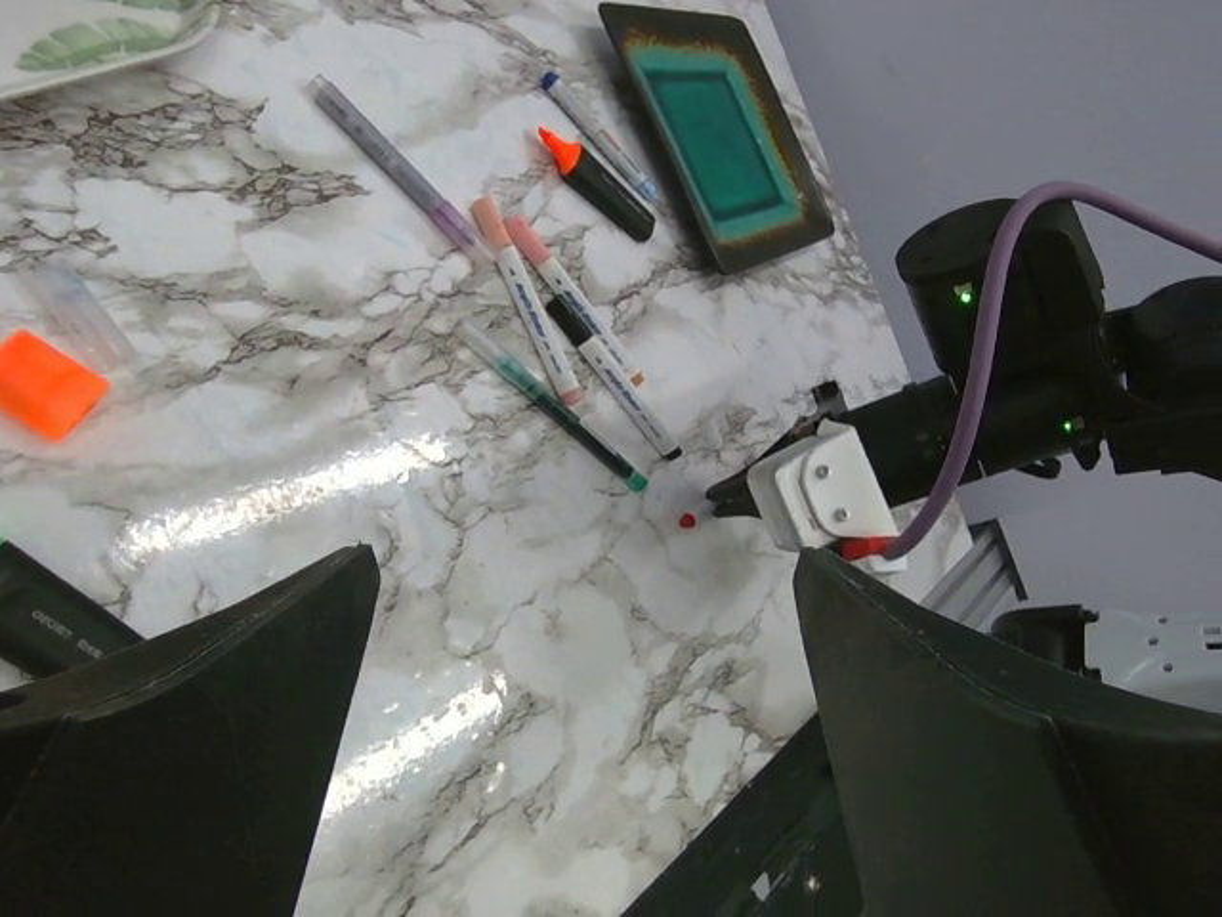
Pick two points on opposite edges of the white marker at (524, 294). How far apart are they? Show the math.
Actual size ~ 12.3 cm
Edge pixels: (480, 198), (575, 402)
Apparent size = sqrt((575 - 480)**2 + (402 - 198)**2) = 225 px
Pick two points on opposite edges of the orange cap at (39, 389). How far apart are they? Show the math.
Actual size ~ 2.5 cm
Edge pixels: (21, 421), (61, 354)
Apparent size = sqrt((61 - 21)**2 + (421 - 354)**2) = 78 px
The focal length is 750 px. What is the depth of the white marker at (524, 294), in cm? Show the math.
Distance = focal length * actual size / apparent size = 750 * 12.3 / 225 = 41.0 cm
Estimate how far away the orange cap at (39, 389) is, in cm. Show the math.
Distance = focal length * actual size / apparent size = 750 * 2.5 / 78 = 24.0 cm
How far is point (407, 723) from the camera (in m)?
0.313
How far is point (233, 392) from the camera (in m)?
0.300
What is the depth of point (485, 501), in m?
0.369
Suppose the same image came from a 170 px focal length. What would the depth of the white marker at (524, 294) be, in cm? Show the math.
Distance = focal length * actual size / apparent size = 170 * 12.3 / 225 = 9.3 cm
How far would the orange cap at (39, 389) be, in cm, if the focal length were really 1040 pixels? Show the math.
Distance = focal length * actual size / apparent size = 1040 * 2.5 / 78 = 33.3 cm
